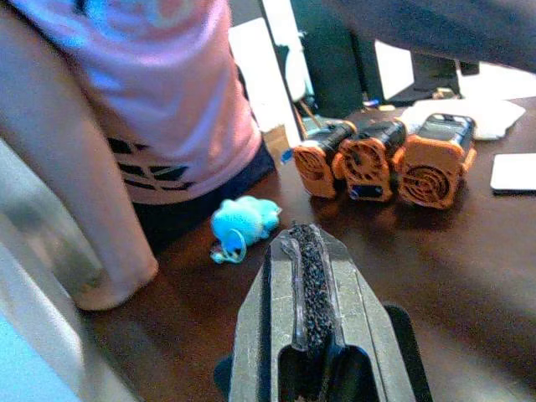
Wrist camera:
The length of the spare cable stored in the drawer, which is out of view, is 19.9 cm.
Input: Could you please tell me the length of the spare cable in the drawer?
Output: The spare cable in the drawer is 19.9 cm long.
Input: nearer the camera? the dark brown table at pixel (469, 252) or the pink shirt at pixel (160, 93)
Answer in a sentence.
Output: Comparing how far the dark brown table at pixel (469, 252) and the pink shirt at pixel (160, 93) are from the camera, the nearer is the dark brown table.
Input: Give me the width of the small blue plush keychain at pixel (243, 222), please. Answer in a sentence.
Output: The real-world width of the small blue plush keychain at pixel (243, 222) is close to 8.3 centimeters.
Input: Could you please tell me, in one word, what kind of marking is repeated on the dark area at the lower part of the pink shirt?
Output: Stripes
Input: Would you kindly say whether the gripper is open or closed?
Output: It looks closed
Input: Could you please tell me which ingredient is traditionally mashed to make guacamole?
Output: Ripe avocado
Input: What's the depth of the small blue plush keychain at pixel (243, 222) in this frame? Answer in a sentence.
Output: The camera sees the small blue plush keychain at pixel (243, 222) at a depth of 45.4 centimeters.
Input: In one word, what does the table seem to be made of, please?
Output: Wood
